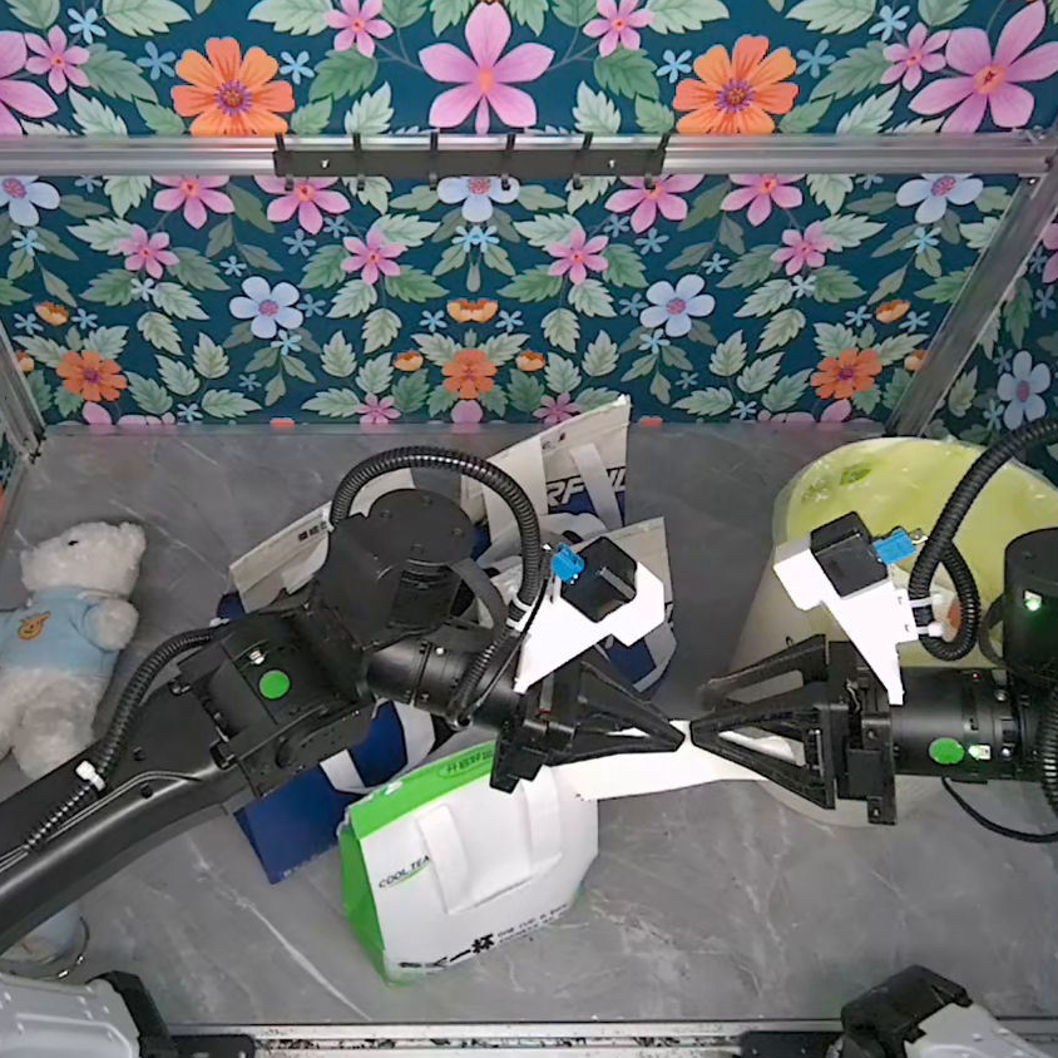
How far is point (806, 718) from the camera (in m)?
0.467
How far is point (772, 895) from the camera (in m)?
0.852
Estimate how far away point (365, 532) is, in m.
0.461
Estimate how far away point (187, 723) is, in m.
0.455
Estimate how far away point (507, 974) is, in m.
0.812
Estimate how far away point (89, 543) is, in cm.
98.2
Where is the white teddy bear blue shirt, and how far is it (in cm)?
(31, 698), 91.5 cm
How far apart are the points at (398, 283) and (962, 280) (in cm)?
66.9
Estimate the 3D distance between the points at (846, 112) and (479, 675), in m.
0.769
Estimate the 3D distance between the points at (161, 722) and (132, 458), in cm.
82.4
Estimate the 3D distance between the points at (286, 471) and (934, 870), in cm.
83.5
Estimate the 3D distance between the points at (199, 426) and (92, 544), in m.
0.318
